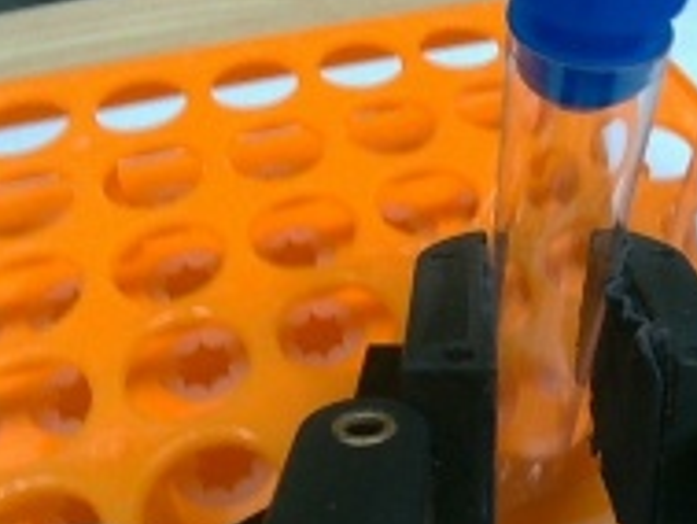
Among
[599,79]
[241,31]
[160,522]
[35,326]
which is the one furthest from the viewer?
[241,31]

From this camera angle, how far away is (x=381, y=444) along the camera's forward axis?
68 millimetres

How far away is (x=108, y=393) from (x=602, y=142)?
8.5 cm

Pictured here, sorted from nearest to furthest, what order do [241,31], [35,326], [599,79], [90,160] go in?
1. [599,79]
2. [35,326]
3. [90,160]
4. [241,31]

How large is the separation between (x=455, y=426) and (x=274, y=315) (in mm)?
56

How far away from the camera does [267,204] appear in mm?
145

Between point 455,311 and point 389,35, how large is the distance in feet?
0.364

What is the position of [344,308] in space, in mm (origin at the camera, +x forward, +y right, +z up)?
(128, 0, -7)

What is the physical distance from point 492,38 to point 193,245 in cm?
8.4

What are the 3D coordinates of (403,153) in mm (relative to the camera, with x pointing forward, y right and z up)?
(153, 11, 21)

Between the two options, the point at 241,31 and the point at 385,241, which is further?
the point at 241,31

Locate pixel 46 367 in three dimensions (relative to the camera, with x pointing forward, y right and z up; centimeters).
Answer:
(12.6, -4.4, -1.6)

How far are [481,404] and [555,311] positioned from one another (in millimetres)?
12

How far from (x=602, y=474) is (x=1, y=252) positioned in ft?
0.341

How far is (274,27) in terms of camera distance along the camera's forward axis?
313 millimetres

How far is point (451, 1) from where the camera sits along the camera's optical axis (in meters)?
0.319

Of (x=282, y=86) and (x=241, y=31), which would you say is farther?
(x=241, y=31)

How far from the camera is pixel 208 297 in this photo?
0.429 ft

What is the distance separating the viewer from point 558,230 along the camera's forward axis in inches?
2.75

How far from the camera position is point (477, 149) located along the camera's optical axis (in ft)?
0.495

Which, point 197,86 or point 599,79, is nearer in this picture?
point 599,79

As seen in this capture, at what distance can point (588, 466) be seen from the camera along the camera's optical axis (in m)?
0.092

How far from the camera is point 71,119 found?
0.541 ft
